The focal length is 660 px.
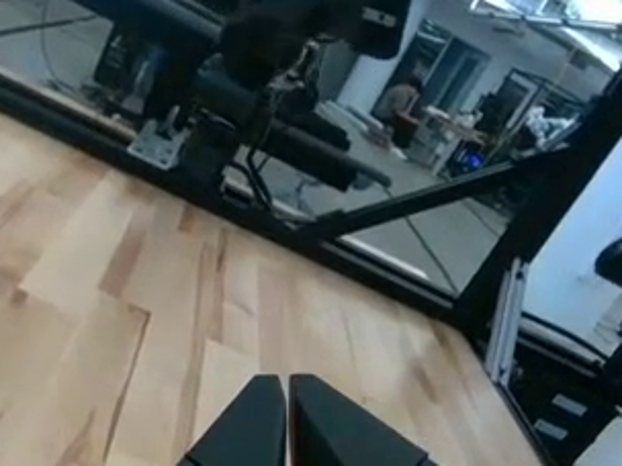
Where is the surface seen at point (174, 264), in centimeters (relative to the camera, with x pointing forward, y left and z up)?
(48.8, 10.2, -2.4)

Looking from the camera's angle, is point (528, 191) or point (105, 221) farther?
point (528, 191)

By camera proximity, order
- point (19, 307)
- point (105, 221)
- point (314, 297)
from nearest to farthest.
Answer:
point (19, 307)
point (105, 221)
point (314, 297)

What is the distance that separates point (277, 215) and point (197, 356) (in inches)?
12.03

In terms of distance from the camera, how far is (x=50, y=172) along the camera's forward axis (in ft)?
1.683

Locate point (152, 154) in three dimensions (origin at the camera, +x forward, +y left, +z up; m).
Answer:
(0.654, 0.159, 0.078)

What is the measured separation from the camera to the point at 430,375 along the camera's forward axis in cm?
55.9

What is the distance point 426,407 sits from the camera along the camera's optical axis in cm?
50.2

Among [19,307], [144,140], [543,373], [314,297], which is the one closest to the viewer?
[19,307]

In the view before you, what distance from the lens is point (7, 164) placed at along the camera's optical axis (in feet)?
1.589

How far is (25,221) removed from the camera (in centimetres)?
42.2

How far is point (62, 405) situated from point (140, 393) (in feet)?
0.156

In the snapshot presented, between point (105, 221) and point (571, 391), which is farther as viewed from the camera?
point (571, 391)

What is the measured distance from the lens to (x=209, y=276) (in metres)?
0.501

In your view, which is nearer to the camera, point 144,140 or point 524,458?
point 524,458

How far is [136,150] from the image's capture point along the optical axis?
25.69 inches

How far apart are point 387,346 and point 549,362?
0.315 m

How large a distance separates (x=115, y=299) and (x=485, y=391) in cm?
35.3

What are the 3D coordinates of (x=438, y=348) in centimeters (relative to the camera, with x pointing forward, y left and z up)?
(63.2, -11.7, -10.9)

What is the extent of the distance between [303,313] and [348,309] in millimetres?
73

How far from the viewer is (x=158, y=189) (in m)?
0.609

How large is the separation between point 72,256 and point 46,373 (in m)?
0.123

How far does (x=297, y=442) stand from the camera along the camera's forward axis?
0.289ft
